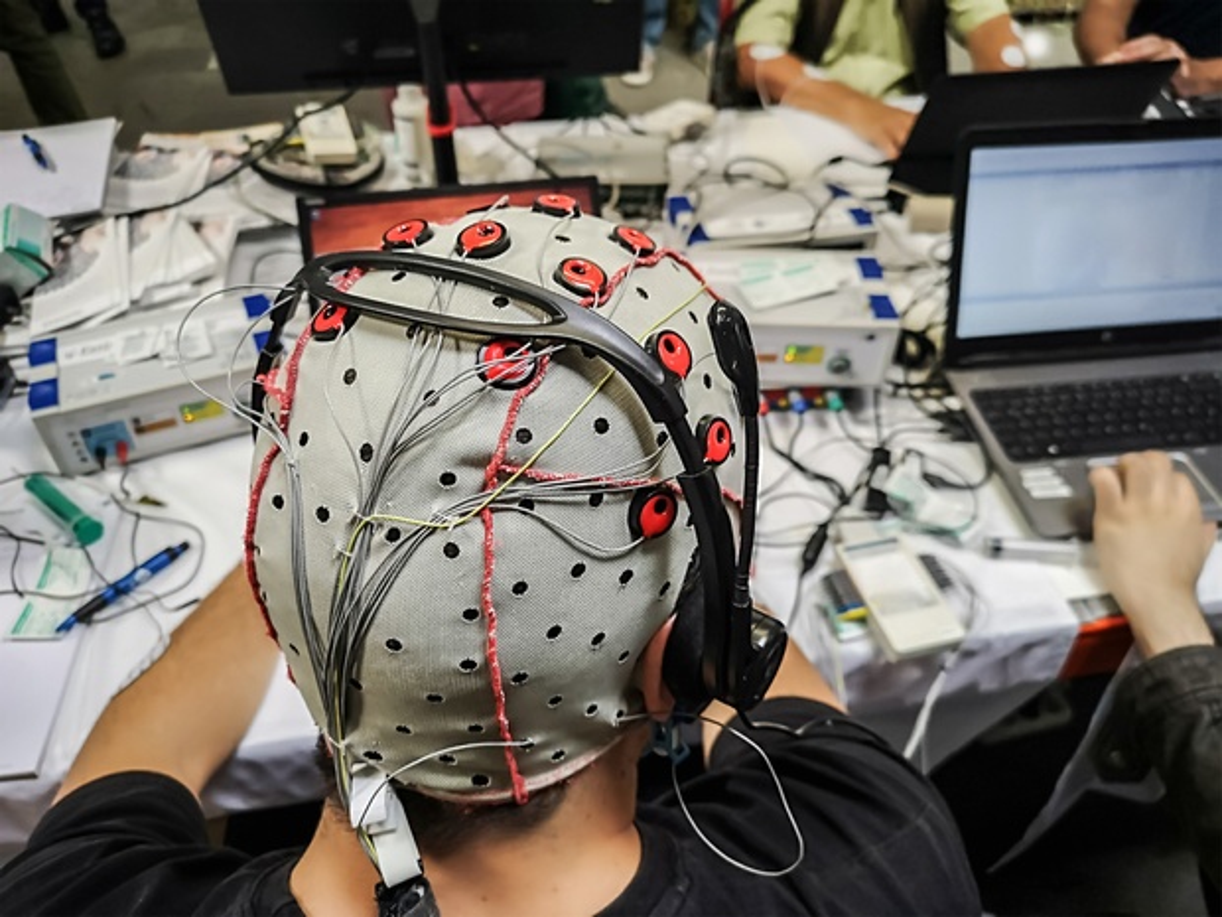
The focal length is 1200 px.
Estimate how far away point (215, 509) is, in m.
0.89
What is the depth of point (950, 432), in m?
0.98
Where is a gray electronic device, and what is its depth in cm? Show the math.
Location: (140, 383)
Edges: (34, 423), (257, 342)
Apparent size = √((257 − 34)² + (423 − 342)²) = 237 px
Physical size ≈ 17.8 cm
Distance from the camera = focal length × physical size ÷ apparent size = 1200 × 17.8 ÷ 237 = 90.1 cm
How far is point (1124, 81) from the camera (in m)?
1.13
